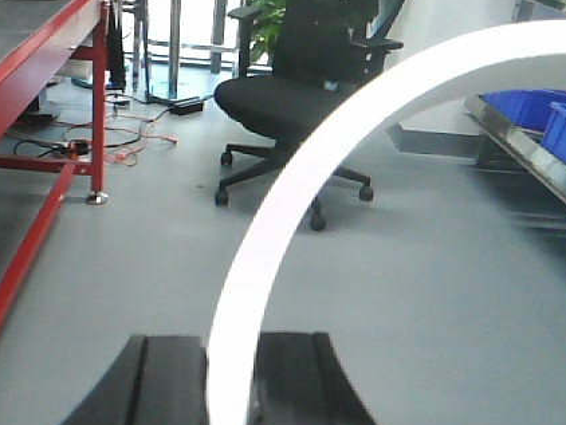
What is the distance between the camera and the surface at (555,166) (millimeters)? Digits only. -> 2173
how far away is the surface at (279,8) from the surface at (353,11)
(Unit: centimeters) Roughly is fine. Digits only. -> 75
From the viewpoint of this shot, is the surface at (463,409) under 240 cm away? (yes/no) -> Yes.
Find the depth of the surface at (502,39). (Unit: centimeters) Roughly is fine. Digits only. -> 11
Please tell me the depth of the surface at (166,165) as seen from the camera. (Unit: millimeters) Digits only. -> 2629
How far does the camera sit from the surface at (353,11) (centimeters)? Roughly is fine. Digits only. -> 247
